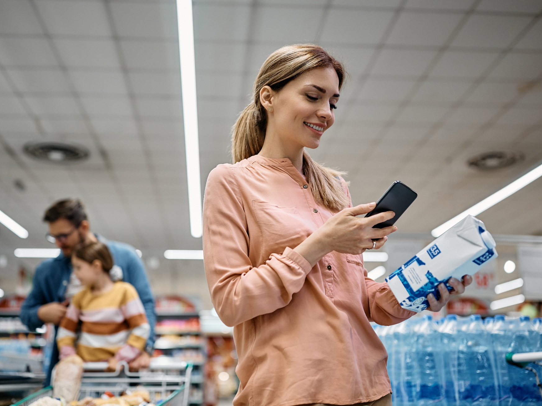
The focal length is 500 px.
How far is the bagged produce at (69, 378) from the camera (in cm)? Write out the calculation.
Edge pixels: (75, 353), (66, 403)
Actual size ≈ 20.7 cm
Apparent size = √((75 − 66)² + (403 − 353)²) = 51 px
Distance from the camera = focal length × actual size / apparent size = 500 × 20.7 / 51 = 202.9 cm
